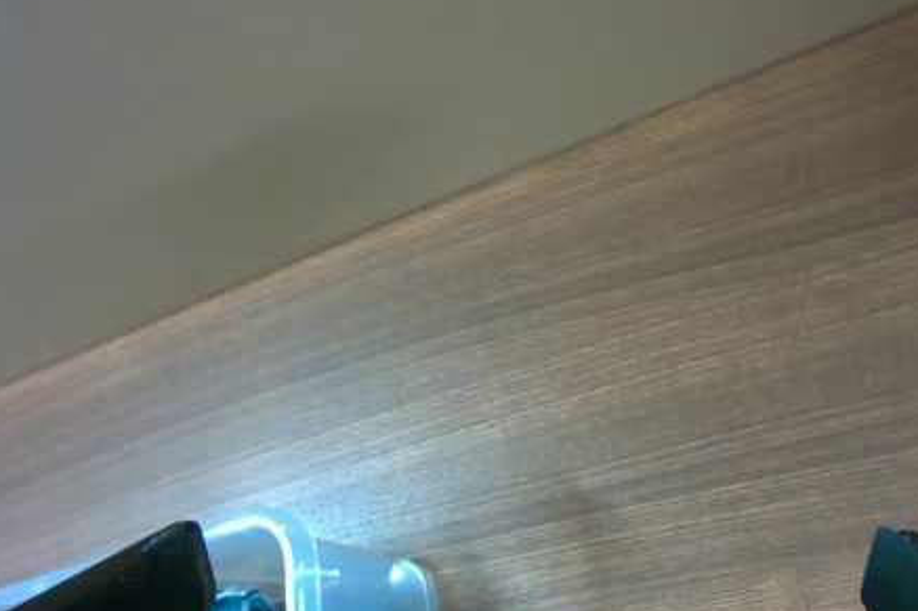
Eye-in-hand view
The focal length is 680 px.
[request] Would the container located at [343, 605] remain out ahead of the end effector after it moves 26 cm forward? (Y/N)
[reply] N
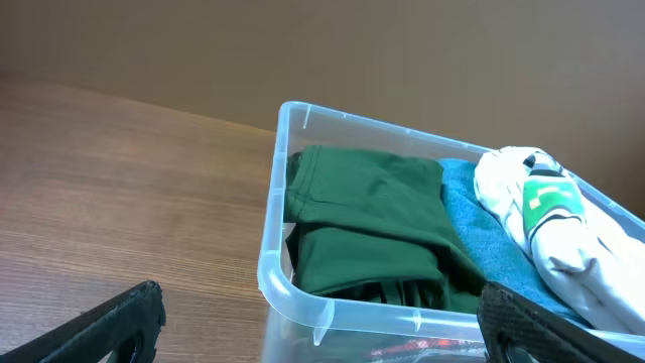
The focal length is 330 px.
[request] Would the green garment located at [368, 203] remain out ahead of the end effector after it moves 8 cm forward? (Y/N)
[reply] Y
